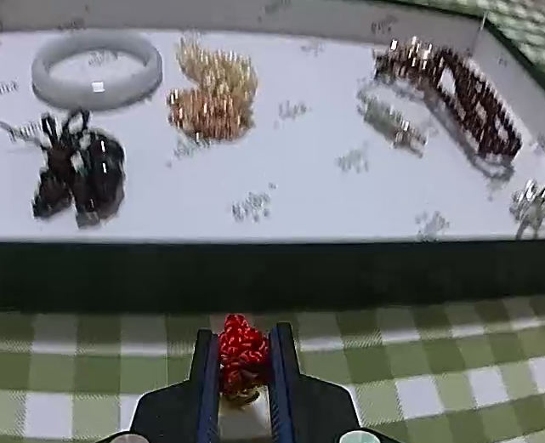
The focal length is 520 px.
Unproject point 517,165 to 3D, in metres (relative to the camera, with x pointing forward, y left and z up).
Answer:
(0.263, -0.135, 0.030)

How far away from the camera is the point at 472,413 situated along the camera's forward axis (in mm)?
158

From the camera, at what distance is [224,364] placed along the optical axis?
122 mm

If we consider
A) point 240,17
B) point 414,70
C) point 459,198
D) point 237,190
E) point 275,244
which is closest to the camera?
point 275,244

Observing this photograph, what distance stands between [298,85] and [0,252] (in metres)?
0.189

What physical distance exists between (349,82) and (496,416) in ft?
0.653

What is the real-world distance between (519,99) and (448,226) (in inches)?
5.51

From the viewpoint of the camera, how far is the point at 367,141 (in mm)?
252

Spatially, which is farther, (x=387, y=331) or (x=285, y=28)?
(x=285, y=28)

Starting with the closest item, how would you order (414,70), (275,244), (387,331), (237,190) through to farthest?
(275,244) < (387,331) < (237,190) < (414,70)

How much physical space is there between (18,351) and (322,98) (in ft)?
0.645

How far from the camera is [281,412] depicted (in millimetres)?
90

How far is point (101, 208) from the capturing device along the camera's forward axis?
0.625 ft

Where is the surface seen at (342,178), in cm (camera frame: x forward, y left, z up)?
(22.9, -3.1, 1.9)

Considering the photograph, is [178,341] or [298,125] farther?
[298,125]

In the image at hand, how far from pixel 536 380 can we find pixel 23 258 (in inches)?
7.09

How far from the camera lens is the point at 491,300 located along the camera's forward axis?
0.195m

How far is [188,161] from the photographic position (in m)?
0.220

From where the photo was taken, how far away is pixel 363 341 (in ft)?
0.569

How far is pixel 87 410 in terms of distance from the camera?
0.139 metres

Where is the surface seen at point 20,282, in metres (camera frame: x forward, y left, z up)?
(0.146, 0.077, -0.019)

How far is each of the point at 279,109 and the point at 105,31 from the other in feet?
0.377
